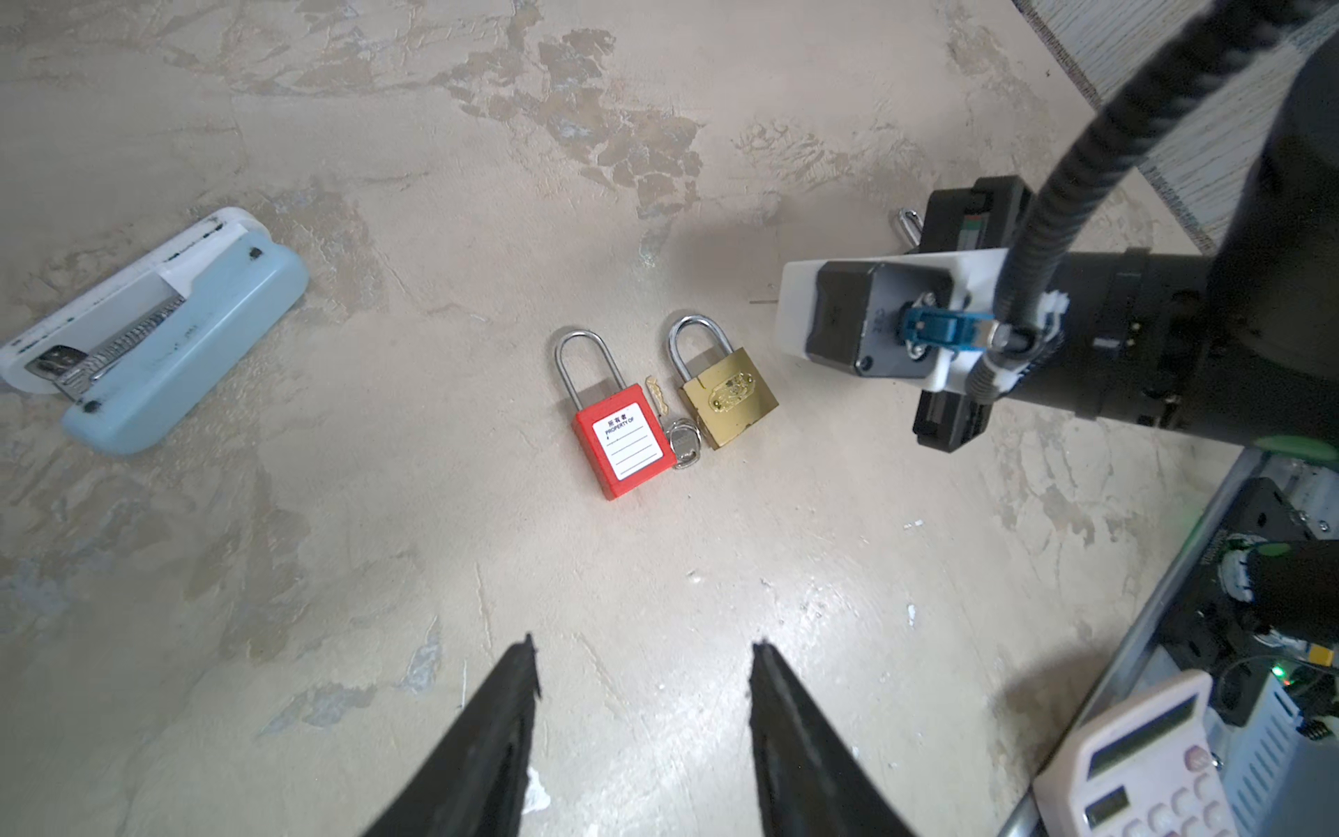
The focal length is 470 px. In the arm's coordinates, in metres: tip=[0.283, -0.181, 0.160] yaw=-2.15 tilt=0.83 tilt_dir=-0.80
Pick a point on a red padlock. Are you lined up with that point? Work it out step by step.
Red padlock: pixel (623, 441)
Spot straight below the gripper: (567, 620)
Error right in the picture ≈ 0.021 m
Error up in the picture ≈ 0.079 m
Picture right, in the arm's axes = (cos(yaw), sin(yaw)) = (cos(-2.15), sin(-2.15)) = (-0.547, -0.837)
Picture up, in the arm's axes = (-sin(yaw), cos(yaw)) = (0.837, -0.547)
Move = error right * picture right + error up * picture up = 0.021 * (-0.547, -0.837) + 0.079 * (0.837, -0.547) = (0.055, -0.061) m
Goal = tip + move = (0.283, -0.181) + (0.055, -0.061) = (0.338, -0.242) m
Length of the move = sqrt(0.055^2 + (-0.061)^2) = 0.082 m
Lined up (within 0.02 m)? 0.082 >= 0.02, so no
